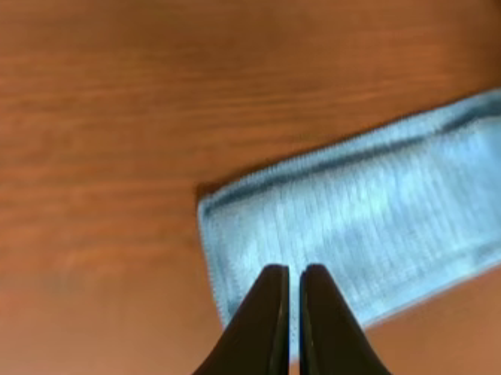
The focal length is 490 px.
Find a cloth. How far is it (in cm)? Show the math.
Position in the image: (412, 206)
Endpoints: (395, 122), (453, 285)
Apparent size = sqrt((453 - 395)^2 + (285 - 122)^2) = 173 px
Physical size: about 11.9 cm
Distance from the camera = focal length * physical size / apparent size = 490 * 11.9 / 173 = 33.7 cm
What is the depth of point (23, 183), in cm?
26.6
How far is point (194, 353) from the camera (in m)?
0.271
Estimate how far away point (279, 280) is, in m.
0.084
